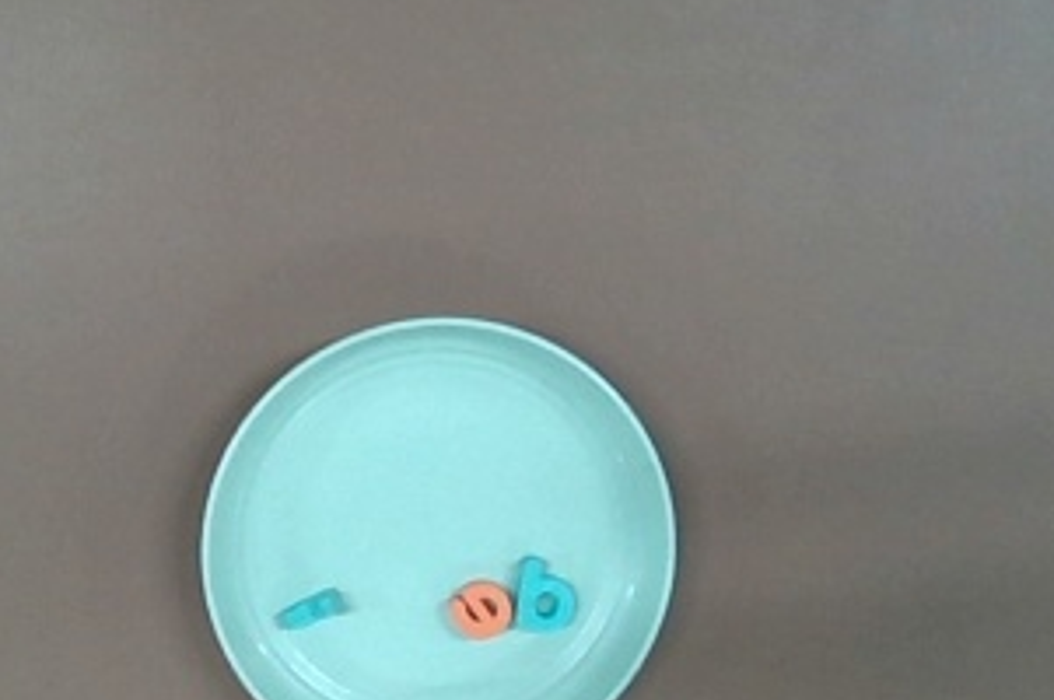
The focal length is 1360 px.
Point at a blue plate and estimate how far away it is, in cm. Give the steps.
Pixel: (432, 453)
Opposite edges: (204, 549), (674, 549)
Apparent size = 674 - 204 = 470 px
Physical size ≈ 19.8 cm
Depth = focal length × physical size / apparent size = 1360 × 19.8 / 470 = 57.3 cm
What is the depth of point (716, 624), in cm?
60.1
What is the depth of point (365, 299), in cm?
57.5
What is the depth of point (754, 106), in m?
0.568
